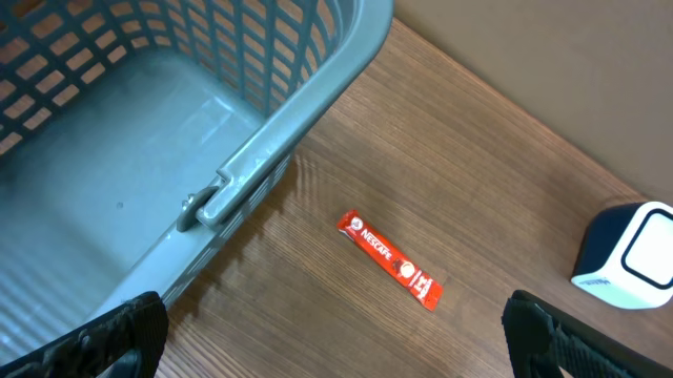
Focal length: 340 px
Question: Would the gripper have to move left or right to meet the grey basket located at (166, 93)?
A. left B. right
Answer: A. left

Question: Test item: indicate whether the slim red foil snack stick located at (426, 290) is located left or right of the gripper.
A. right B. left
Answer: A. right

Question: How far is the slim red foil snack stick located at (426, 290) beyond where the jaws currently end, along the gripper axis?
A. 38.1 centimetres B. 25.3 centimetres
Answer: B. 25.3 centimetres

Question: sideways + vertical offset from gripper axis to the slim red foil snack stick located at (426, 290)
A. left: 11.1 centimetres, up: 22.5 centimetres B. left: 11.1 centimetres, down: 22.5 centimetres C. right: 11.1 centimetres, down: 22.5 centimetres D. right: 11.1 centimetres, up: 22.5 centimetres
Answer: C. right: 11.1 centimetres, down: 22.5 centimetres

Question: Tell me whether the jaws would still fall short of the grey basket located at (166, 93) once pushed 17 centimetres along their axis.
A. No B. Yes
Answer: B. Yes

